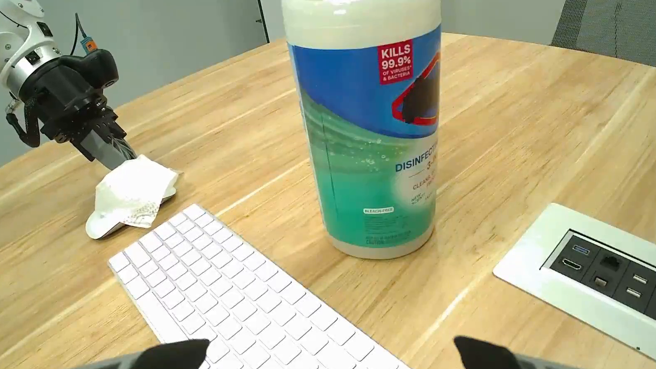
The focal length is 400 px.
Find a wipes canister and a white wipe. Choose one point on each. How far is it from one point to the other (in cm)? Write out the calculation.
Wipes canister: pixel (363, 29), depth ≈ 23.0 cm
White wipe: pixel (130, 195), depth ≈ 44.8 cm
Difference in the image plane ≈ 25.8 cm
Depth difference = 44.8 - 23.0 = 21.8 cm
Distance = √(difference in the image plane² + depth difference²) = √(25.8² + 21.8²) = 33.8 cm
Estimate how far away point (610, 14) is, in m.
0.77
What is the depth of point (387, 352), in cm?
28.0
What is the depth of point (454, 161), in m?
0.46
